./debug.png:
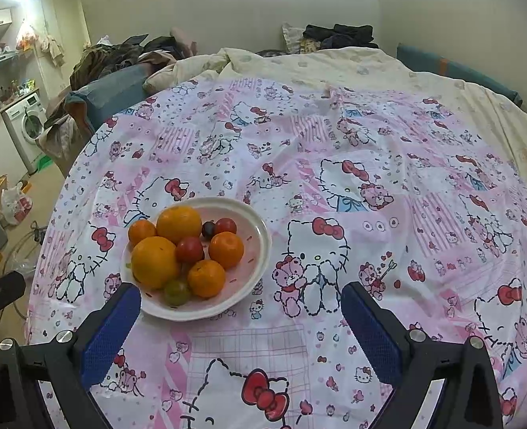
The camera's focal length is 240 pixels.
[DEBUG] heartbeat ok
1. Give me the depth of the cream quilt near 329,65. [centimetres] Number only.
103.4
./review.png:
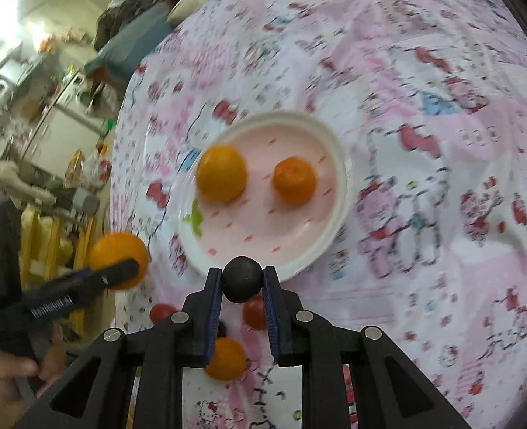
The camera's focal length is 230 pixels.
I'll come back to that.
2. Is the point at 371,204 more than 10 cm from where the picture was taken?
Yes.
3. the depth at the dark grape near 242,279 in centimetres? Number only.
11.1
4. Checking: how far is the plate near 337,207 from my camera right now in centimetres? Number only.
18.1
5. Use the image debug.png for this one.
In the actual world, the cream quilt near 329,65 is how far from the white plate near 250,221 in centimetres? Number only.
109.3
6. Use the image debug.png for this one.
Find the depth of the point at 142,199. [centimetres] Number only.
38.9
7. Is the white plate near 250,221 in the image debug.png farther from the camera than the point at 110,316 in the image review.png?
No.
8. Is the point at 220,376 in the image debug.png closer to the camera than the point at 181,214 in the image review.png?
Yes.
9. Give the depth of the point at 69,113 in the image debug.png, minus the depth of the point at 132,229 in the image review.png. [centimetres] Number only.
11.7
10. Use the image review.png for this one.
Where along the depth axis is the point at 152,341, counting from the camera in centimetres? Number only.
5.7
